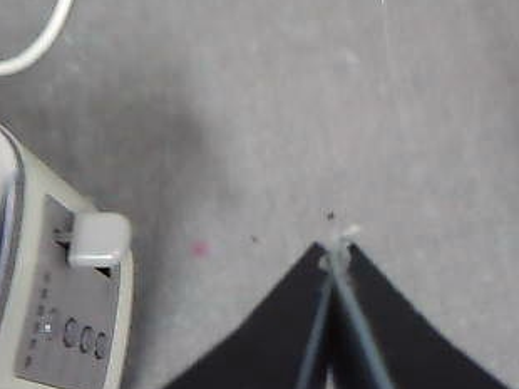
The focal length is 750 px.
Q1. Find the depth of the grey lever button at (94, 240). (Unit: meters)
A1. 0.383

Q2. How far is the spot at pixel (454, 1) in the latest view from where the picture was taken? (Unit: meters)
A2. 0.537

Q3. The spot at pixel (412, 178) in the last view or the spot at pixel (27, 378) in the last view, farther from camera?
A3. spot at pixel (412, 178) in the last view

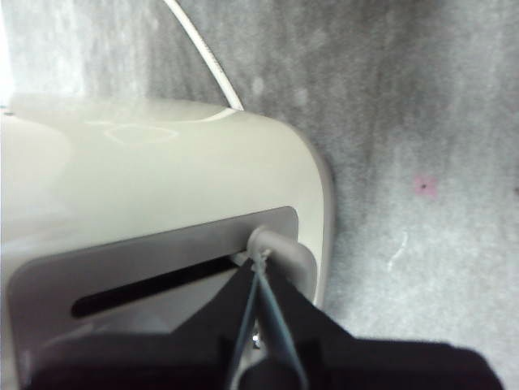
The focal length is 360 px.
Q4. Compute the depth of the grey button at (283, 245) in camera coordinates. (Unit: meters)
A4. 0.133

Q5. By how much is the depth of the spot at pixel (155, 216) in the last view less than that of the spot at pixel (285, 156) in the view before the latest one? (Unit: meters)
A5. 0.407

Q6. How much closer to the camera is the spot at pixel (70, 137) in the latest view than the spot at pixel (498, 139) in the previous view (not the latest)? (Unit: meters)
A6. 0.381

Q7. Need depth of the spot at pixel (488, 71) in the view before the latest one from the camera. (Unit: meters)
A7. 0.515

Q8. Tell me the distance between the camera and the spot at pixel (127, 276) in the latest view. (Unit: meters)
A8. 0.109

